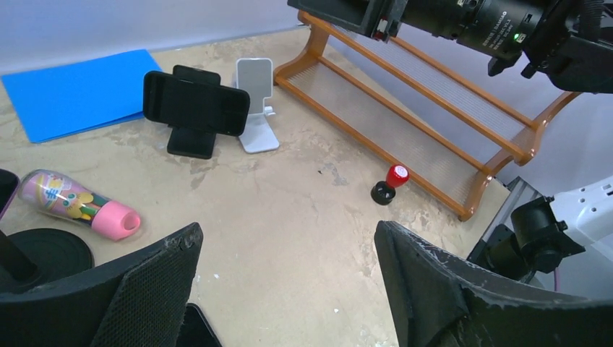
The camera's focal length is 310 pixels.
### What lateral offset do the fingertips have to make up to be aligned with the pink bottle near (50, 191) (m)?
Approximately 0.295 m to the left.

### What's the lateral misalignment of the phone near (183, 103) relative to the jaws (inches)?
For the phone near (183, 103): 7.1 in to the left.

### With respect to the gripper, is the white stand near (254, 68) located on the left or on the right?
Left, as far as I can tell.

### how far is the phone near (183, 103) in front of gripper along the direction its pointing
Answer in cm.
Around 30.7 cm forward.

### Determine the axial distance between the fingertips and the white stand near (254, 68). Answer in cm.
39.5 cm.

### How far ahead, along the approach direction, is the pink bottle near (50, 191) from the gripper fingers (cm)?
Roughly 14.6 cm ahead of the tips.

